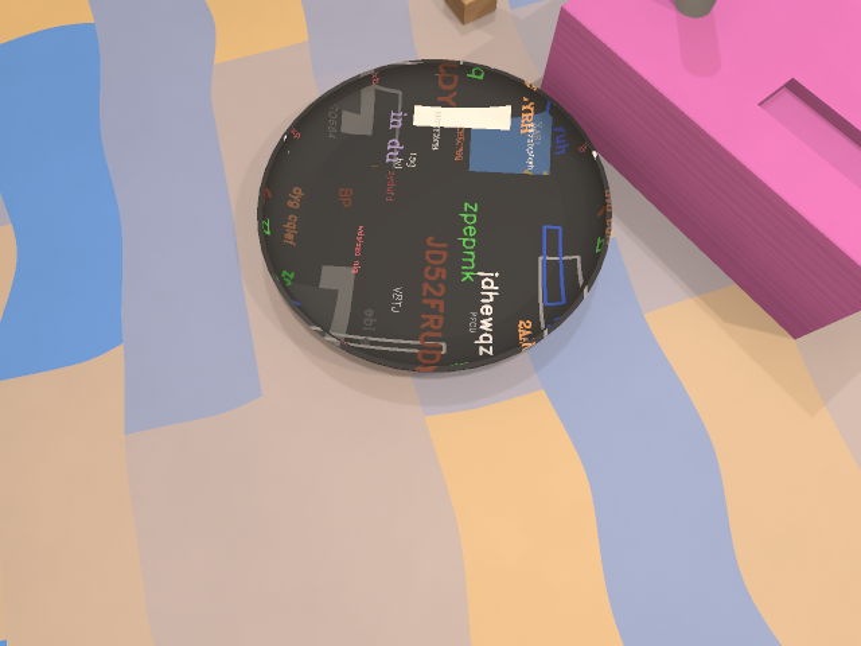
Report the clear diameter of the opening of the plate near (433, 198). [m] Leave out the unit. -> 0.162
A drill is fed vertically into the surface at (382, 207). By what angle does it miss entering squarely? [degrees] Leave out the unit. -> 0
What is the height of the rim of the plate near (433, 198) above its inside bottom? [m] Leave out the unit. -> 0.014
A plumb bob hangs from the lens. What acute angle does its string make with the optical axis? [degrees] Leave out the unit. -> 18
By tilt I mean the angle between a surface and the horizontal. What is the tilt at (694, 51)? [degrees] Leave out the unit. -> 0
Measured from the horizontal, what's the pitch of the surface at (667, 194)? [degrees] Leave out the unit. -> 90
